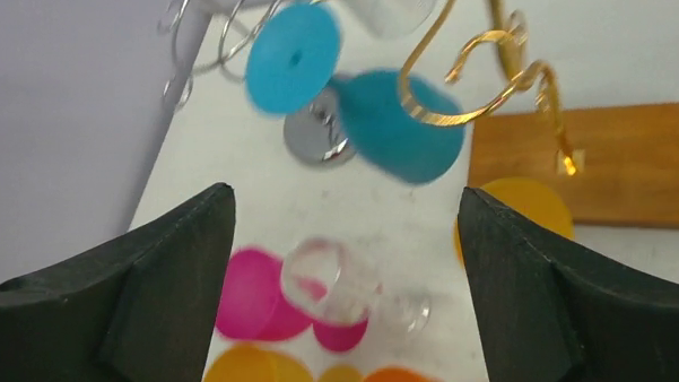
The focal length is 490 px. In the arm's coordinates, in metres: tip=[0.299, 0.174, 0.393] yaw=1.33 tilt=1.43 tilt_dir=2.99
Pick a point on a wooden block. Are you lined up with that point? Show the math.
Wooden block: pixel (632, 189)
Where the gripper would land if it went straight down: (571, 341)
Gap right in the image ≈ 0.083 m
Gap up in the image ≈ 0.125 m
Image right, in the arm's axes = (cos(yaw), sin(yaw)) = (cos(1.33), sin(1.33)) = (0.238, 0.971)
Image up, in the arm's axes = (-sin(yaw), cos(yaw)) = (-0.971, 0.238)
Move = gap right * image right + gap up * image up = 0.083 * (0.238, 0.971) + 0.125 * (-0.971, 0.238) = (-0.102, 0.110) m
New position = tip + move = (0.299, 0.174) + (-0.102, 0.110) = (0.197, 0.284) m
Distance to move = sqrt((-0.102)^2 + 0.110^2) = 0.150 m
Lined up (within 0.02 m)? 0.150 >= 0.02, so no
